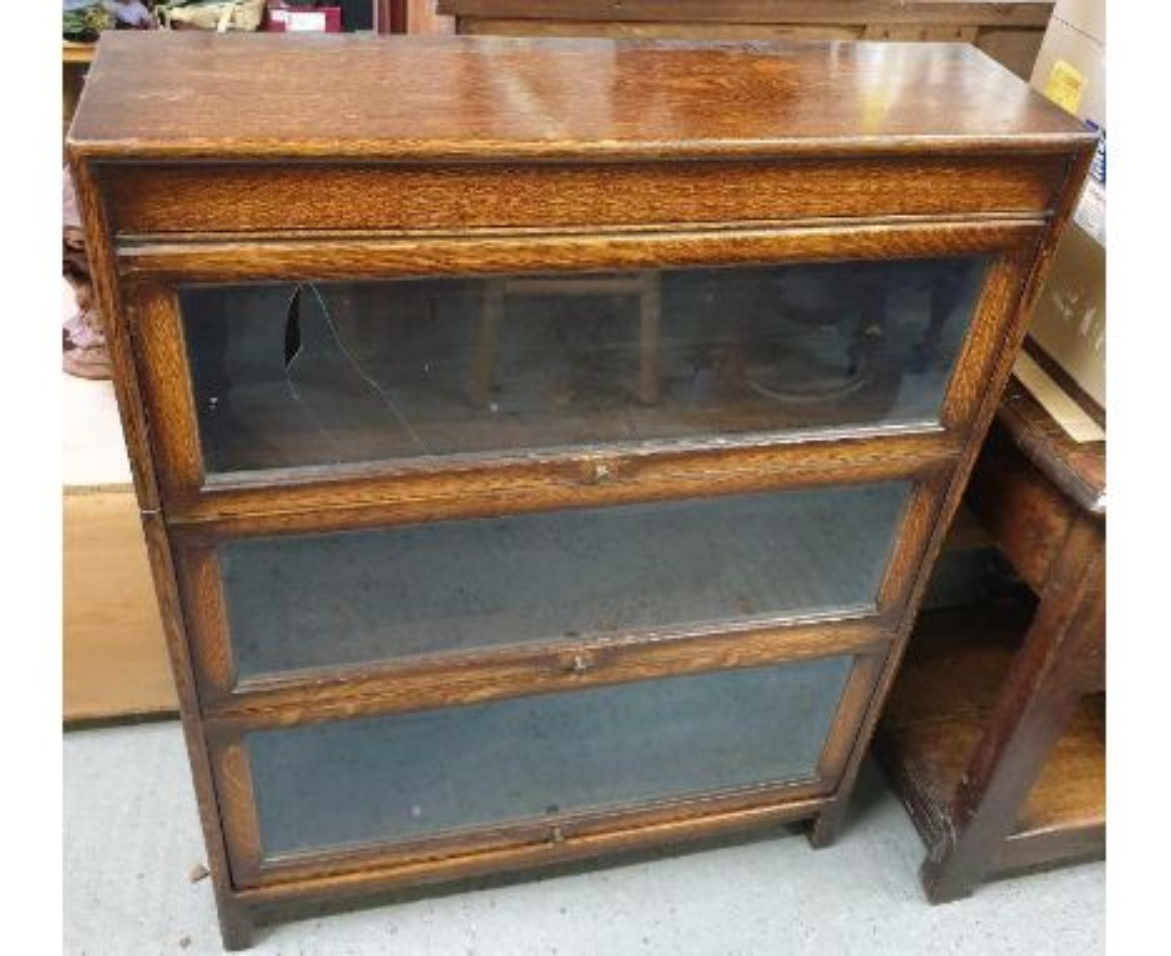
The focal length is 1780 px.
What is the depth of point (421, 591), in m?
1.834
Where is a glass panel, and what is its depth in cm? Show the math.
Location: (564, 356)
Edge pixels: (196, 379), (962, 334)
Span in the image = √((962 − 196)² + (379 − 334)²) = 767 px
Actual span ≈ 72.5 cm
Distance = focal length × actual span ÷ span in the image = 1780 × 72.5 ÷ 767 = 168.3 cm
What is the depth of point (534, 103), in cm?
155.1
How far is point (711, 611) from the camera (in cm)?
194.9
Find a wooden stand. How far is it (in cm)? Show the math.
Location: (999, 694)
Edge pixels: (964, 894), (1049, 419)
Span in the image = √((1049 − 964)² + (894 − 419)²) = 483 px
Actual span ≈ 57.5 cm
Distance = focal length × actual span ÷ span in the image = 1780 × 57.5 ÷ 483 = 211.9 cm
